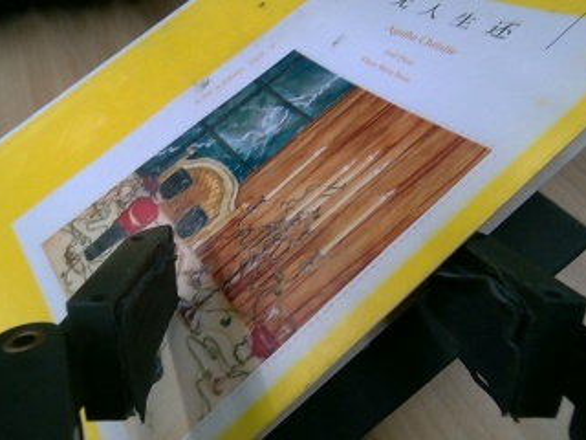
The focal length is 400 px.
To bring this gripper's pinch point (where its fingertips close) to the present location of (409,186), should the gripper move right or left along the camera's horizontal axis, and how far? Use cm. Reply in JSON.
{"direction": "right", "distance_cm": 3.0}

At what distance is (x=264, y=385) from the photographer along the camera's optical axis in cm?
9.7

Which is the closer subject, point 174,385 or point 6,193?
point 174,385

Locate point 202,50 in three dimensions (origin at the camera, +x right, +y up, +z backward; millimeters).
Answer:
(-37, 70, -162)

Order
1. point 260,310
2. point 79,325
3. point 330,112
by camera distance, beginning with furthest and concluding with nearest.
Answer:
point 330,112 → point 260,310 → point 79,325

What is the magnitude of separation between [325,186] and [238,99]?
0.05m

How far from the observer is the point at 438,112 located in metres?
0.12

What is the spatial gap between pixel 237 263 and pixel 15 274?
0.07 metres

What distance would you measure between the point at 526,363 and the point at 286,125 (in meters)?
0.10

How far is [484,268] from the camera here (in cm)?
7.9

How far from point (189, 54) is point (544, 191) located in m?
0.16

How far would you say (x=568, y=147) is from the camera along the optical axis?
0.350 feet

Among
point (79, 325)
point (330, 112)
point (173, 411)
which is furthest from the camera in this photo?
point (330, 112)

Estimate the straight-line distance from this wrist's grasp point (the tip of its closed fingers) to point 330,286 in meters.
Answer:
0.02

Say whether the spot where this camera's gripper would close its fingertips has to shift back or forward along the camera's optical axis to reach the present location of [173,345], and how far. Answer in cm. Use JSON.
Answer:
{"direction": "back", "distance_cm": 2.4}

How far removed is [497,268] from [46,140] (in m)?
0.17

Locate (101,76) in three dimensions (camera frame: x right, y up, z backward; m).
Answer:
(-0.083, 0.063, -0.168)

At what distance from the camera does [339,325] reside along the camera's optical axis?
9.6 centimetres

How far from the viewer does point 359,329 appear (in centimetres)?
8.4

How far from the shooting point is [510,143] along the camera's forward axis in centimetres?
11.0

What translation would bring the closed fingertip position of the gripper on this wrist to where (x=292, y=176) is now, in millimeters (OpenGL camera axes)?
(-2, 20, -11)

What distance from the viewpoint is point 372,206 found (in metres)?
0.11

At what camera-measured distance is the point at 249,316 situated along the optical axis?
10.6cm

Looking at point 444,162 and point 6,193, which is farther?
point 6,193

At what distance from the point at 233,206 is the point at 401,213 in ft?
0.16

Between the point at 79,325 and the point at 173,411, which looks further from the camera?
the point at 173,411

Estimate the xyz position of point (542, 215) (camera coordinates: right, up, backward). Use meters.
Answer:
(0.074, 0.001, -0.123)
